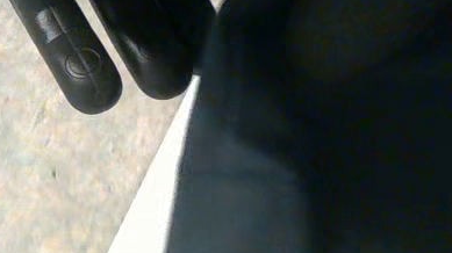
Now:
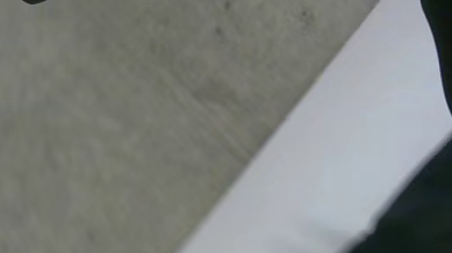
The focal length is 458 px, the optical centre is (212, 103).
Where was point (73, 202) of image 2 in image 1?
[24, 142]
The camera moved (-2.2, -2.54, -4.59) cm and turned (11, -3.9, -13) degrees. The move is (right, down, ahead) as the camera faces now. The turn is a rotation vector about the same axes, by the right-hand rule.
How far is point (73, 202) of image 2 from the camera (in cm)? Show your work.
Same point in image 1: (24, 142)
Lens distortion: small
With the camera's turn undone = (24, 142) rotated by (-11, 3.9, 13) degrees = (41, 190)
Shift in x = 41 - 73 = -32 px
Pixels from centre = 41 - 212 = -171 px
Depth = (focal length * move right - pixels from centre * move ahead) / shift = (458 * (-2.2) - (-171) * (-4.59)) / (-32) = (-1007.6 - 784.89) / (-32) = -1792.49 / (-32) = 56.0 cm
